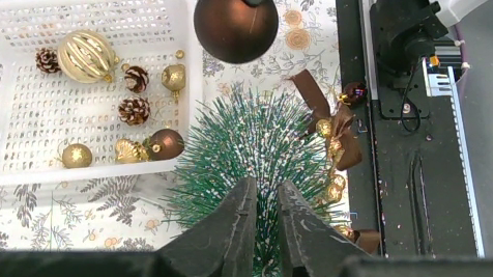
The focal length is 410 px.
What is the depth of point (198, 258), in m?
0.076
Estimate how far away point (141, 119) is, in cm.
56.6
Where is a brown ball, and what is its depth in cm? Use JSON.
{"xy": [235, 31], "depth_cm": 21.1}
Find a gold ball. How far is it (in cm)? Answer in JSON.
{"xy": [77, 156], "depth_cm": 54.3}
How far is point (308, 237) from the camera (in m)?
0.091
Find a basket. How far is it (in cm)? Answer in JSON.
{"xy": [10, 116], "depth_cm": 60.3}
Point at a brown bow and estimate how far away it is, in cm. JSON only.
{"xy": [309, 90], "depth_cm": 38.9}
